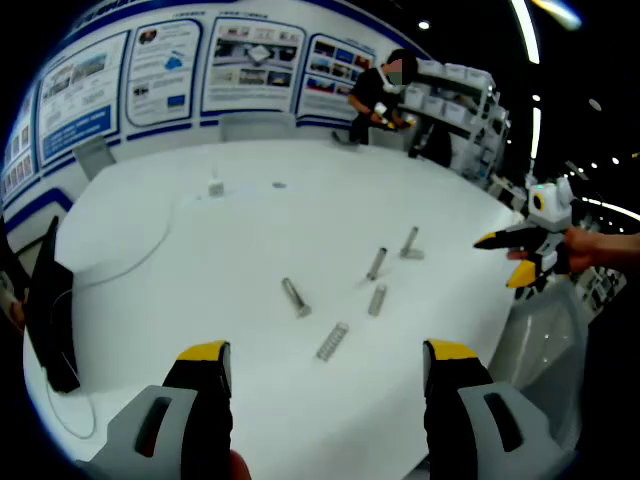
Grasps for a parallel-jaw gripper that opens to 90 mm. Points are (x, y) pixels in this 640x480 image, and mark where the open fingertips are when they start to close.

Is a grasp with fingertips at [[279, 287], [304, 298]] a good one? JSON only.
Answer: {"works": false, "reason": "slips"}

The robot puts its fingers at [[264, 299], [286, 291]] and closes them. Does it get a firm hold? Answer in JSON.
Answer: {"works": false, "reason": "misses"}

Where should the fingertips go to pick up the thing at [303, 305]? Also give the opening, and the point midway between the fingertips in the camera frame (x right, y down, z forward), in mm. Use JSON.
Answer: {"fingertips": [[282, 299], [303, 291]], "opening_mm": 32, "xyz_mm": [-39, 67, 272]}

